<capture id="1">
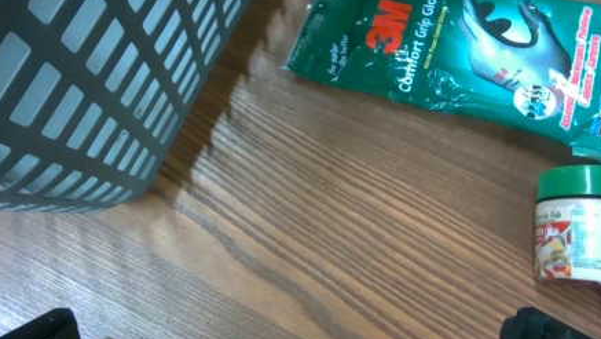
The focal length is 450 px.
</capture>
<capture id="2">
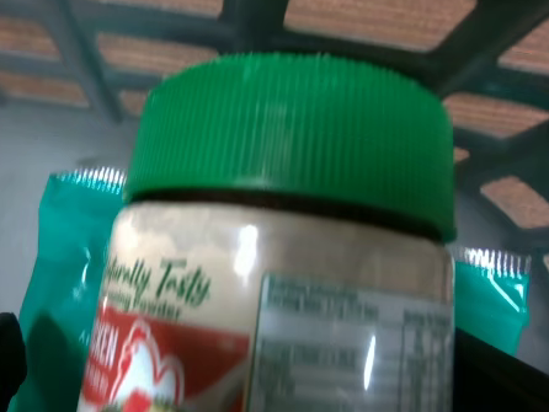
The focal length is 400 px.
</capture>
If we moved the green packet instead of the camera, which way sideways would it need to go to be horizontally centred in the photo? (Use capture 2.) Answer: right
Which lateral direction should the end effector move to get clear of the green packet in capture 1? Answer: left
